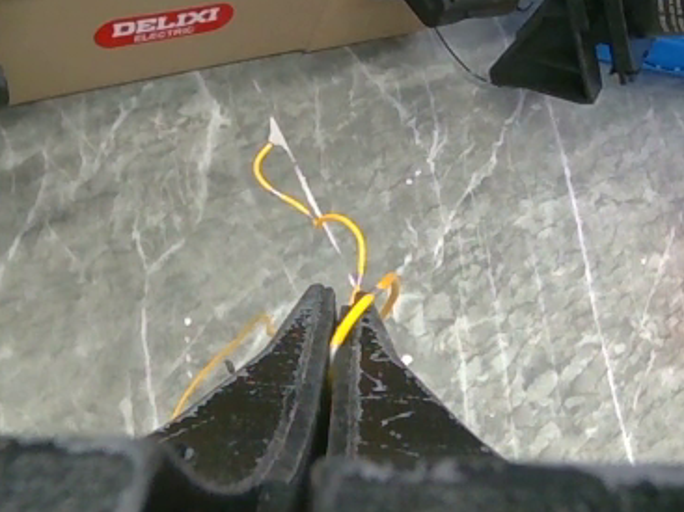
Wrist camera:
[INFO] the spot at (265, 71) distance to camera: 53.1 cm
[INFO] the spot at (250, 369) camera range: 10.4 cm
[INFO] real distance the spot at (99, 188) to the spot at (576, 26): 29.1 cm
